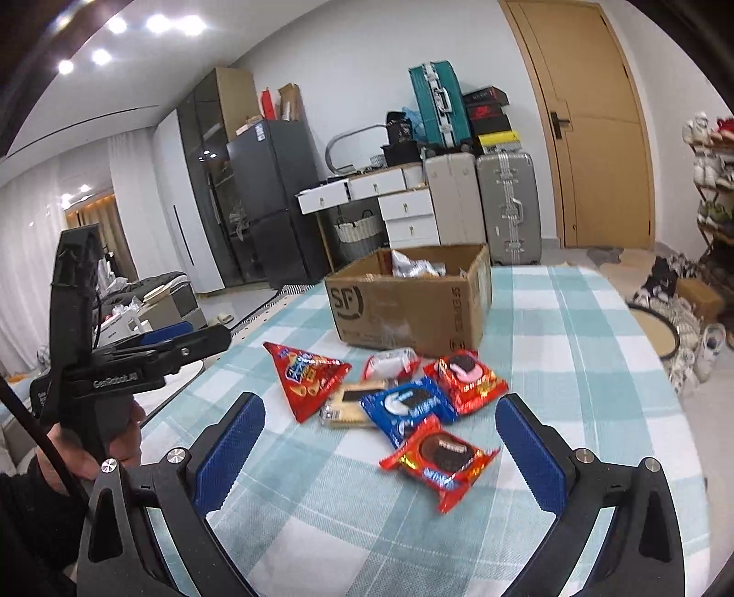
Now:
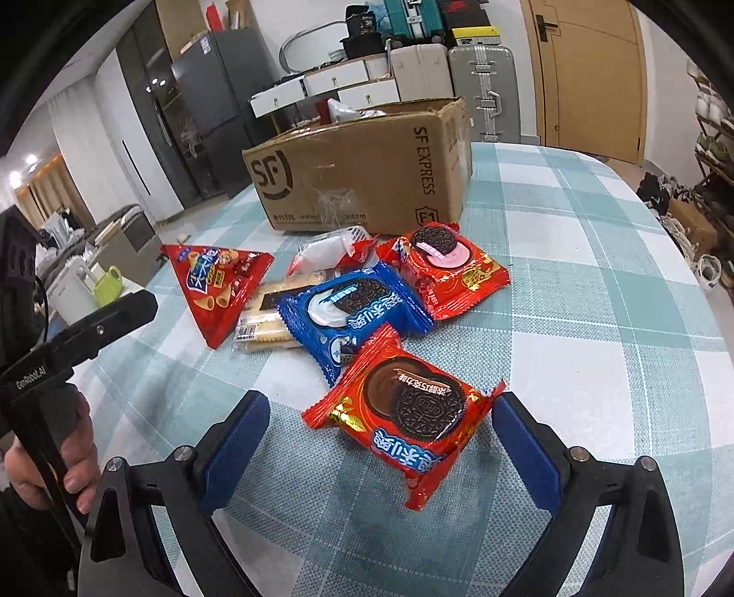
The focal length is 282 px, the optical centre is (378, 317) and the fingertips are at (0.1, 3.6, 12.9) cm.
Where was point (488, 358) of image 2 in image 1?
[490, 435]
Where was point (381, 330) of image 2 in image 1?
[429, 418]
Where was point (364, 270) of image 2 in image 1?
[416, 381]
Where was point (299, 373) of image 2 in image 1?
[371, 443]
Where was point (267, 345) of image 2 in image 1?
[346, 424]
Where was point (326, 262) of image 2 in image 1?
[390, 374]
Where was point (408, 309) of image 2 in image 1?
[443, 407]
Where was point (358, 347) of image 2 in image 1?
[414, 427]
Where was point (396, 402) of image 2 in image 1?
[437, 454]
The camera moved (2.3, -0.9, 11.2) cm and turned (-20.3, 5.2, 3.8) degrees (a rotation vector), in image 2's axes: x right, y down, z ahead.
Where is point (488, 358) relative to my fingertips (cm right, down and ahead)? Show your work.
In image 1: (490, 435)
Lens distortion: too large to triangulate
Depth ≈ 15.3 cm
Right of the camera ≈ 6.3 cm
Down from the camera ≈ 2.4 cm
From the fingertips = (right, down, depth) - fingertips = (6.3, 2.4, 15.3) - (0.1, 3.6, 12.9) = (6.2, -1.2, 2.4) cm
If I closed now, would that point be between the fingertips? no
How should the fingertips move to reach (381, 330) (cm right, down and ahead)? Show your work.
In image 1: (429, 418)
Lens distortion: too large to triangulate
Depth ≈ 14.7 cm
Right of the camera = (x - centre x) * depth / focal length = (381 - 378) * 14.7 / 282 = 0.2 cm
Down from the camera = (y - centre y) * depth / focal length = (330 - 317) * 14.7 / 282 = 0.7 cm
From the fingertips = (right, down, depth) - fingertips = (0.2, 0.7, 14.7) - (0.1, 3.6, 12.9) = (0.1, -2.9, 1.8) cm
If I closed now, would that point be between the fingertips? no
